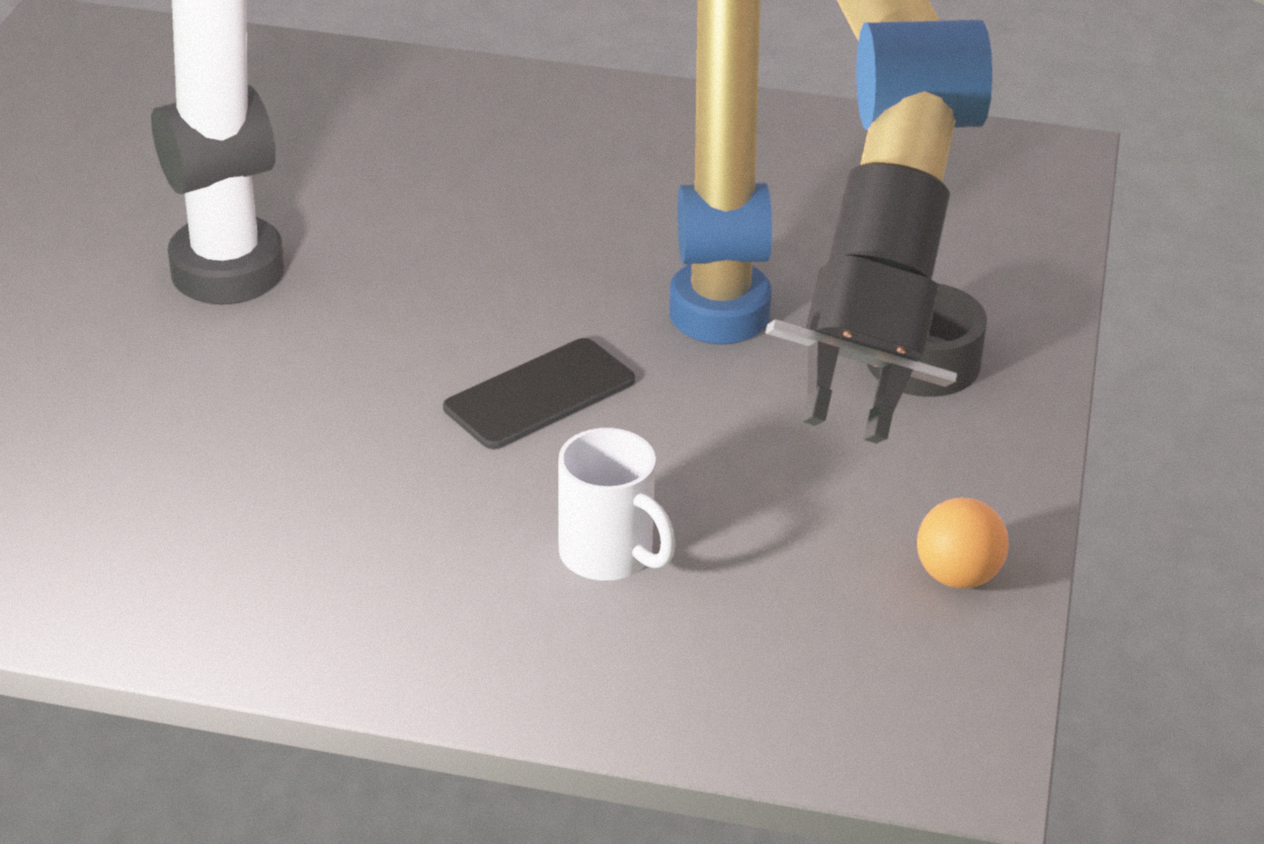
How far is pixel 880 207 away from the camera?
139.0 cm

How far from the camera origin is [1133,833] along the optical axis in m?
2.786

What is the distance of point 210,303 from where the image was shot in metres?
2.011

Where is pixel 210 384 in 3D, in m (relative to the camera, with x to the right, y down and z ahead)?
(-0.345, -0.030, 1.923)

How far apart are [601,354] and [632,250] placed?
167 millimetres

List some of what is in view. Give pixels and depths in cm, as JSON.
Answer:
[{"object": "phone", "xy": [538, 392], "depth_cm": 190.9}]

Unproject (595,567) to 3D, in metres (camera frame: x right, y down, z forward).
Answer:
(-0.027, 0.108, 1.740)

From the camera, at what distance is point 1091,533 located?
3209mm

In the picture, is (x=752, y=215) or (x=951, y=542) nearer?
(x=951, y=542)

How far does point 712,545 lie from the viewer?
1.779 meters

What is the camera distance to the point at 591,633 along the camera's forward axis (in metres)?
1.701

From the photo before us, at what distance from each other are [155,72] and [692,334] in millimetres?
676

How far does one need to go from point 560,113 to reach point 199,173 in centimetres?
45.2

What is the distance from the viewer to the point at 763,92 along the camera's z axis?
2304 mm

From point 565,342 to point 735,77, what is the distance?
272mm

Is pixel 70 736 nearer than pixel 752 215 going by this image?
No

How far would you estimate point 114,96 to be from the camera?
227.7 cm

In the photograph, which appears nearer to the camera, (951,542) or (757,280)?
(951,542)
